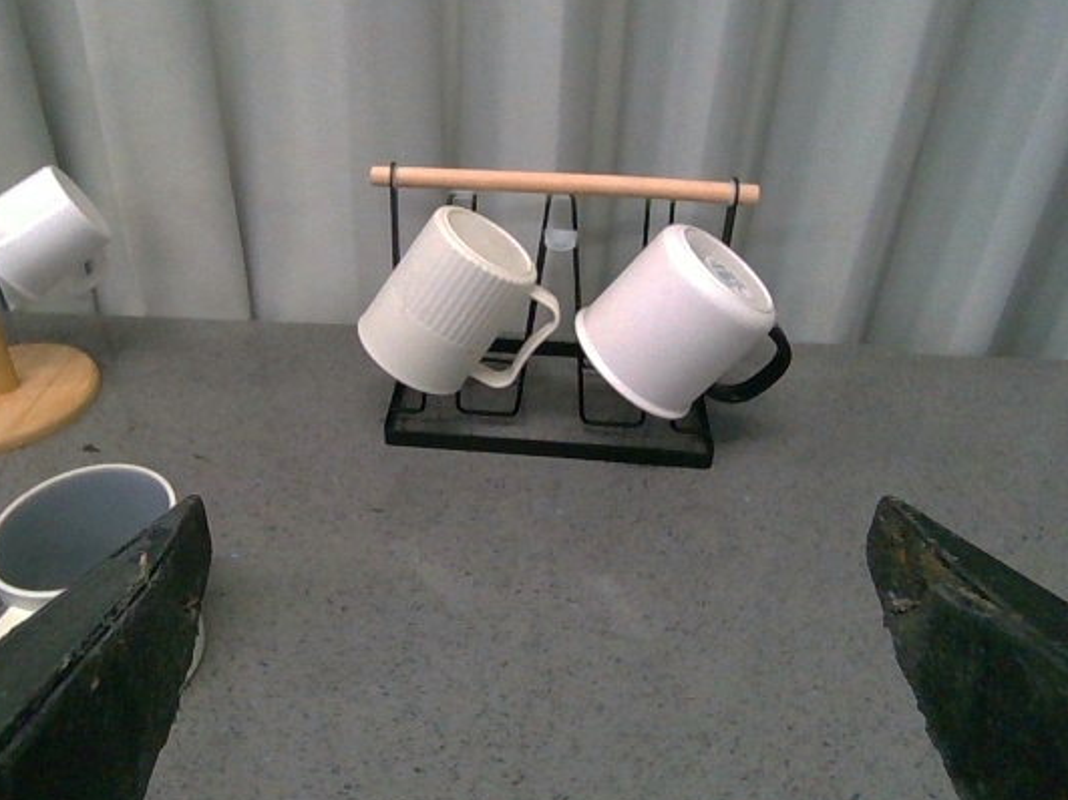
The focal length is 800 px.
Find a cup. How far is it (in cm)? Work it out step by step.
Position in the image: (463, 278)
Edge pixels: (408, 385), (515, 242)
Apparent span = √((515 - 408)² + (385 - 242)²) = 179 px
Real span ≈ 11.4 cm
Depth = focal length · real span / apparent span = 800 · 11.4 / 179 = 50.9 cm
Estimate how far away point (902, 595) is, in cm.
9.2
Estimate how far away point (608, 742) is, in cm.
37.2
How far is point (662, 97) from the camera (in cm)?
61.5
